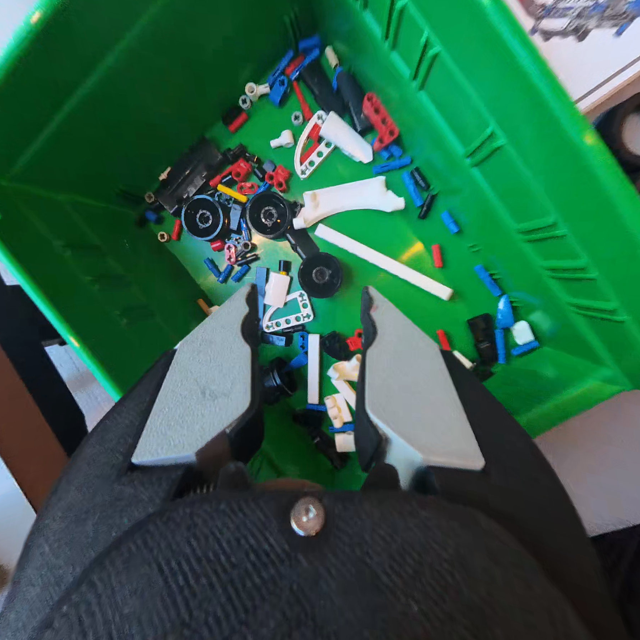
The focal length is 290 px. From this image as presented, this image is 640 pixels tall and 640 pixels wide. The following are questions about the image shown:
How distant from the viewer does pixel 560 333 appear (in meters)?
0.177

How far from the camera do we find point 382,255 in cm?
19.8

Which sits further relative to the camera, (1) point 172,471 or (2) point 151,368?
(2) point 151,368

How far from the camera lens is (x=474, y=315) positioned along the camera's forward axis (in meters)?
0.207

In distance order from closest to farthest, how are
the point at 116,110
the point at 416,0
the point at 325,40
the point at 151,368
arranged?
the point at 151,368, the point at 416,0, the point at 116,110, the point at 325,40

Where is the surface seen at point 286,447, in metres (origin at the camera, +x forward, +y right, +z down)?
(0.207, -0.025, 0.091)

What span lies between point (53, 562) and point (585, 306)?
203 millimetres

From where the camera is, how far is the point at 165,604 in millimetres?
41

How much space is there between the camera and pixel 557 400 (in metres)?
0.165

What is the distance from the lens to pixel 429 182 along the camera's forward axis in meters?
0.190

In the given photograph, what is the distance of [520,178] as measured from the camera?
12.8cm

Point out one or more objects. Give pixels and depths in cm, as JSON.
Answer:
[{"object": "loose bricks", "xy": [290, 316], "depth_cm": 21.4}, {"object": "green bin", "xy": [116, 82], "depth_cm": 13.8}]

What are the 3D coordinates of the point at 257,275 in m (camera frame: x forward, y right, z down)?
(0.211, -0.047, -0.033)

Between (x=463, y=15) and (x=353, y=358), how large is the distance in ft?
0.585

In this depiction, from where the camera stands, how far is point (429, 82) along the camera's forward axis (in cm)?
13.5

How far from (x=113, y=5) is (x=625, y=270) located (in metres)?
0.233

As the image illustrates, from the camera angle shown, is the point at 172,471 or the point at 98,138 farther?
the point at 98,138

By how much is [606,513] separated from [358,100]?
0.346 metres
